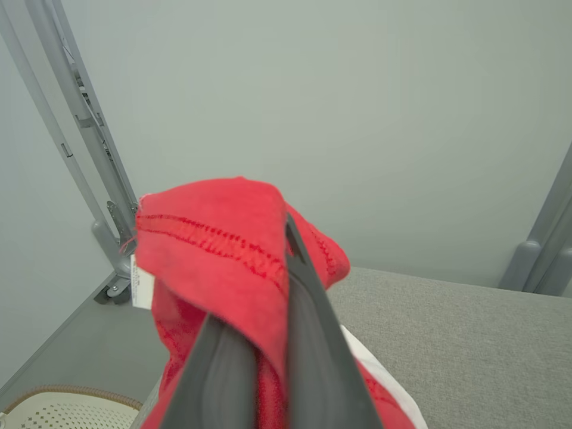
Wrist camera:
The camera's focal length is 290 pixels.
Checking: how far is the pale basket at pixel [58, 407] from my camera right now?
=> 49.3 centimetres
Quick check: how far is the pale basket at pixel [58, 407] from the point at [25, 110]?
=> 58.4 centimetres
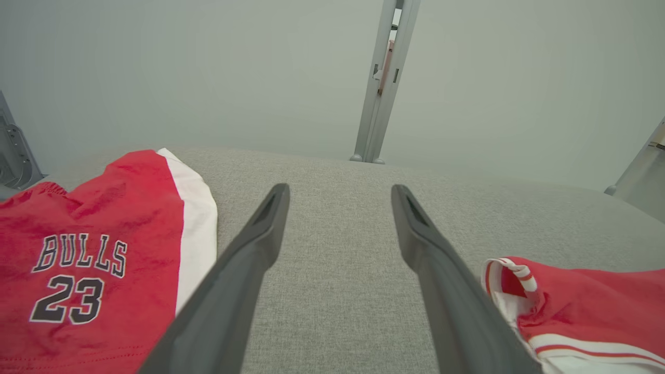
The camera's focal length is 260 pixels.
Checking: how far is the shorts at pixel [78, 249] from my camera right now?
=> 17.7 centimetres
Quick check: how far is the shorts at pixel [78, 249] from the point at [110, 313]?
=> 5.2 centimetres
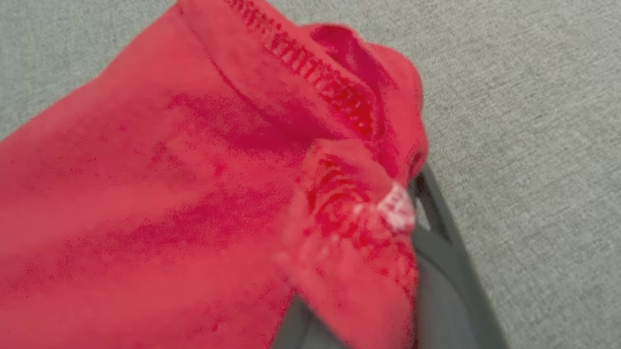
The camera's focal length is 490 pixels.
Checking: how far is the point at [601, 134] from my camera right now?
=> 15.7 centimetres
Quick check: how far is the point at [532, 249] from the point at [439, 127]?
=> 5.2 centimetres
